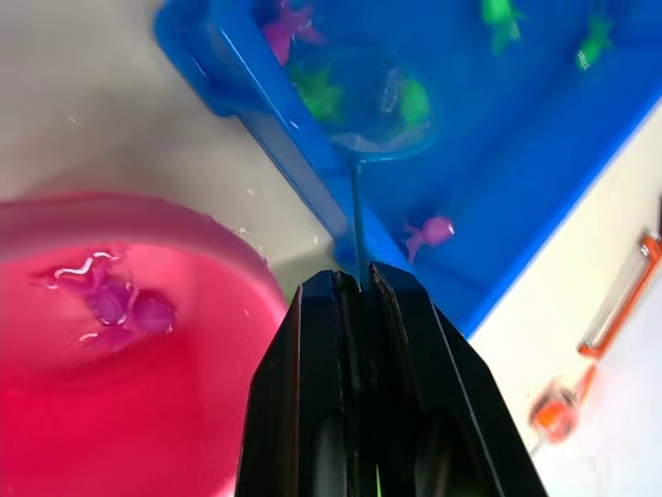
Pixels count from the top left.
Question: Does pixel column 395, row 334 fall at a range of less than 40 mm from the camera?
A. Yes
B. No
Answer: B.

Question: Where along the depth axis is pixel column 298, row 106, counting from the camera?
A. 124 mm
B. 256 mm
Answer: A.

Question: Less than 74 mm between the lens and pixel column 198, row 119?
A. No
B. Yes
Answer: A.

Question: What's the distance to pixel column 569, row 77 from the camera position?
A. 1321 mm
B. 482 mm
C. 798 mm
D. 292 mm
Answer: D.

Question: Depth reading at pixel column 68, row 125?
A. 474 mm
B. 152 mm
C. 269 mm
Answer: B.

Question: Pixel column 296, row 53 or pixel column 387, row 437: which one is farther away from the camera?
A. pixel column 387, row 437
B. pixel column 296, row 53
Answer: B.

